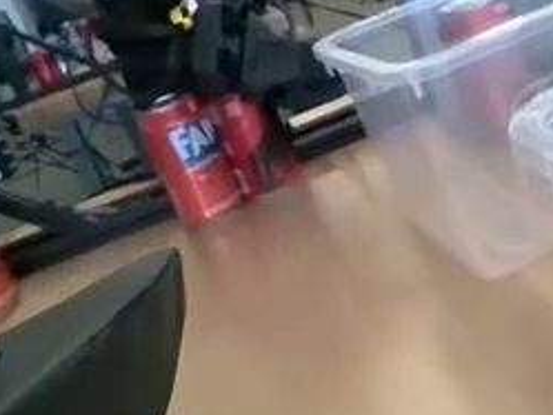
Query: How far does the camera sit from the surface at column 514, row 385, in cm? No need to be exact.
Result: 34 centimeters.
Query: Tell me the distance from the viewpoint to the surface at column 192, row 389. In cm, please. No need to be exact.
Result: That's 44 centimeters.
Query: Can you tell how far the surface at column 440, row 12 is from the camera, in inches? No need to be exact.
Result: I'd estimate 23 inches.
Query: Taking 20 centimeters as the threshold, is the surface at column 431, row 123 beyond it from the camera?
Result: yes
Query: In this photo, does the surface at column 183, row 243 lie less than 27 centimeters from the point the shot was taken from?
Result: no
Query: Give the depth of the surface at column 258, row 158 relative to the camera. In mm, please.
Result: I'd estimate 687 millimeters.
